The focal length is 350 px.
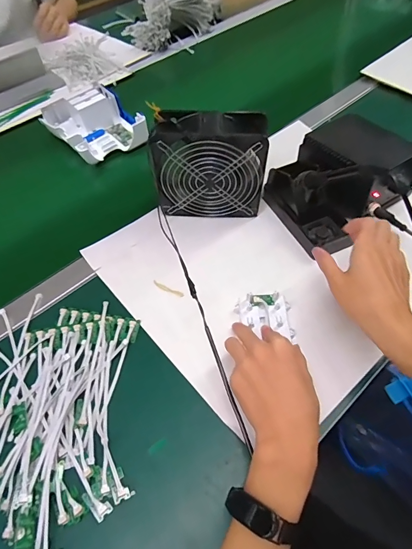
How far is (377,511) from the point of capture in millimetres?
701

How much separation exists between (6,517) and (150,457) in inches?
5.56

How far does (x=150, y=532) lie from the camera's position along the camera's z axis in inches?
13.10

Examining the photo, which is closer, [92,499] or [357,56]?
[92,499]

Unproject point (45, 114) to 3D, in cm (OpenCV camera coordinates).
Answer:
(-30.1, -30.0, 66.6)

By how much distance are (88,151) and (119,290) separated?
0.890ft

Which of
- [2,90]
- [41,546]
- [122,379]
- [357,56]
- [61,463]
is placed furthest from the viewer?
[357,56]

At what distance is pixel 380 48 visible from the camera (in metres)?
1.13

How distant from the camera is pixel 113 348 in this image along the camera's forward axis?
433 millimetres

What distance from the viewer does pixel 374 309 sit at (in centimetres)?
36.3

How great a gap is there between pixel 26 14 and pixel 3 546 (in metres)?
1.23

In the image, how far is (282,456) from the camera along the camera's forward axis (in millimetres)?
302

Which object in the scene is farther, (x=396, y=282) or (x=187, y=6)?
(x=187, y=6)

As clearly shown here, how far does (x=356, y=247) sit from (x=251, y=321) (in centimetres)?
15.1

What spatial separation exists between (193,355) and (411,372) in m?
0.23

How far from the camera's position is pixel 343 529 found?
462mm

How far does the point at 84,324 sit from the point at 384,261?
0.36 m

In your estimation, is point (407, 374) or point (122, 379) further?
point (122, 379)

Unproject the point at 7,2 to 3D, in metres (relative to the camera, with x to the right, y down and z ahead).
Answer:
(-0.532, -0.730, 0.950)

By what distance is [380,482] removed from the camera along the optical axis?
2.381 ft

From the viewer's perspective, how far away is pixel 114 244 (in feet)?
1.72

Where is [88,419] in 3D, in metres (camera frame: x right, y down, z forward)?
(-0.129, 0.159, 0.389)

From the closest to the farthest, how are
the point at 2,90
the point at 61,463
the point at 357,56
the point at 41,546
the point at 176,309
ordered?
the point at 41,546 → the point at 61,463 → the point at 176,309 → the point at 2,90 → the point at 357,56
